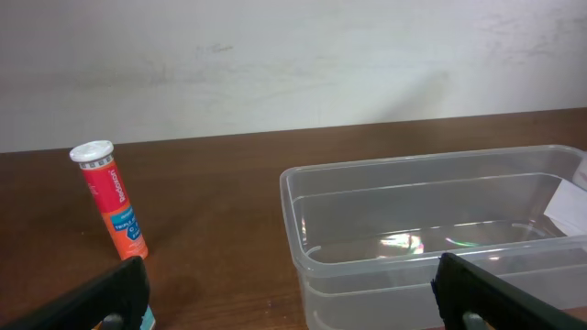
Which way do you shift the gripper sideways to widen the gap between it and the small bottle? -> right
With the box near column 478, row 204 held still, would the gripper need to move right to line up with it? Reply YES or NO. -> YES
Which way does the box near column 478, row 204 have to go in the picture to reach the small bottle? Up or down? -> up
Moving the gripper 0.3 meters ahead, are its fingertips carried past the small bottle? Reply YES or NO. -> YES
